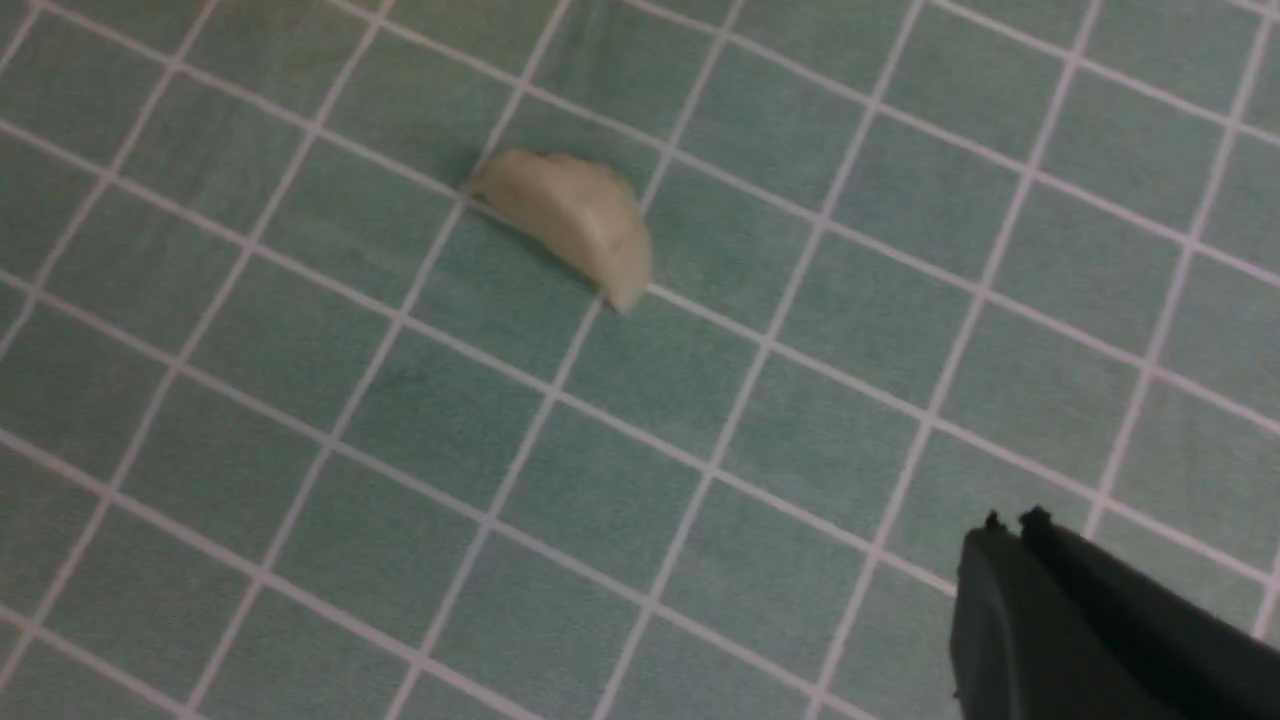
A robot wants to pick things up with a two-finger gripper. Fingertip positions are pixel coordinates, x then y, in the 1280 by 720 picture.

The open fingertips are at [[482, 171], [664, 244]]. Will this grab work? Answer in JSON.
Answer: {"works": false, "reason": "slips"}

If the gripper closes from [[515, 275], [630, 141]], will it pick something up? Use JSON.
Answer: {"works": true}

